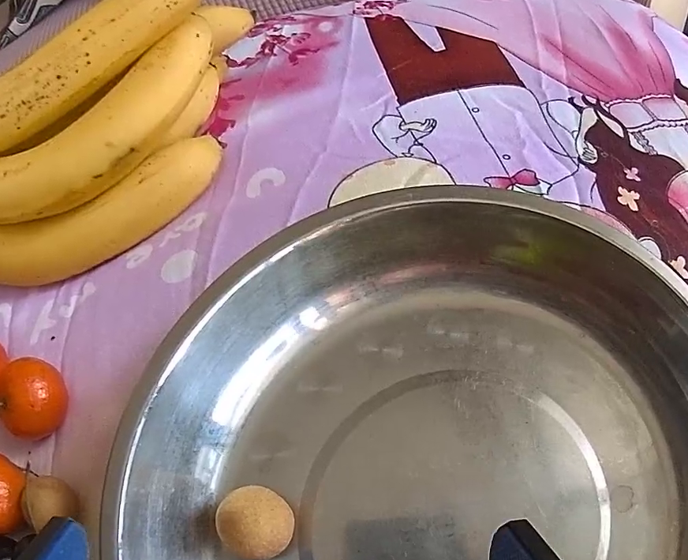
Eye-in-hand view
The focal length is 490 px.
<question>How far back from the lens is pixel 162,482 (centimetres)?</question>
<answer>14.7</answer>
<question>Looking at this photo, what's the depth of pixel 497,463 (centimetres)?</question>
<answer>15.9</answer>
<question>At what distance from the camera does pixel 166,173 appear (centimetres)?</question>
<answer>23.0</answer>
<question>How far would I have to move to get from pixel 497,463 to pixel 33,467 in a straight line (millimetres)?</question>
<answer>198</answer>
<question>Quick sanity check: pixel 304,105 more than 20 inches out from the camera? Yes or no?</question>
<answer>No.</answer>
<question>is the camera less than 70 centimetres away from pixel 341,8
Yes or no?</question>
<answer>Yes.</answer>
